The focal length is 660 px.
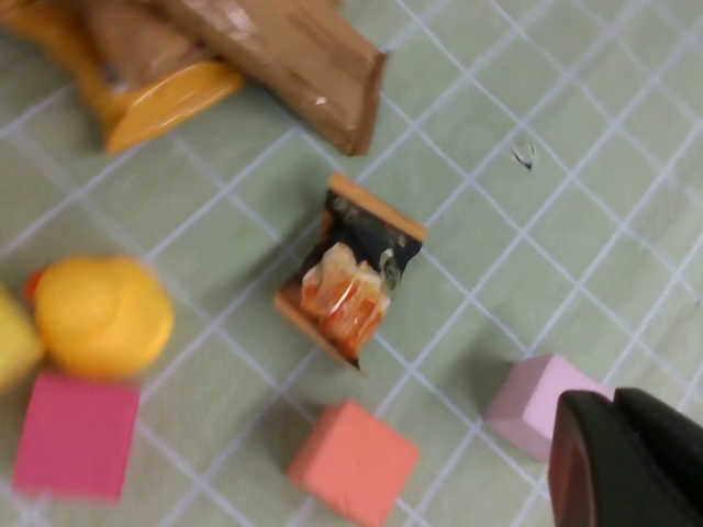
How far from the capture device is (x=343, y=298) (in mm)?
296

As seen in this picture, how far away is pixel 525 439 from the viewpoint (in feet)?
1.021

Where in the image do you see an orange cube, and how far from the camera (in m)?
[354, 464], 0.263 m

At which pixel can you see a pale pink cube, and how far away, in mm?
[527,401], 299 mm

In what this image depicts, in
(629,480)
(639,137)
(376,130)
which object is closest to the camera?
(629,480)

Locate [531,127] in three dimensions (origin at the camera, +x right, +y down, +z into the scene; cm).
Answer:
(10.7, -8.5, 39.0)

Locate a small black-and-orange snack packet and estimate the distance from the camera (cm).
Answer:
[354,278], 29.9 cm

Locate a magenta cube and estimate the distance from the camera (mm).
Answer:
[76, 434], 240 mm

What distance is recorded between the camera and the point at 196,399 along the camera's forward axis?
29.2cm

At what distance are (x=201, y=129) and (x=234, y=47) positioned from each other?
0.168 ft

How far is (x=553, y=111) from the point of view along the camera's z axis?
1.308 ft

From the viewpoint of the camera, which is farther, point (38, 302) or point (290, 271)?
point (290, 271)

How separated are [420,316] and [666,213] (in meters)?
0.176

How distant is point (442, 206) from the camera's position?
0.357 metres

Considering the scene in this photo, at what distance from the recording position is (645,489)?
0.080m

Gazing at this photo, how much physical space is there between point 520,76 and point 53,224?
0.897 feet

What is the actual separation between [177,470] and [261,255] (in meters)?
0.104

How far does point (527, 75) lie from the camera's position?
0.402 meters

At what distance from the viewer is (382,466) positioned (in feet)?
0.873

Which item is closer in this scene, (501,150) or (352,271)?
(352,271)

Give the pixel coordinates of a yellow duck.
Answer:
(102, 316)

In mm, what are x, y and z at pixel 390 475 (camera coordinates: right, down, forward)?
(17, 81, 266)
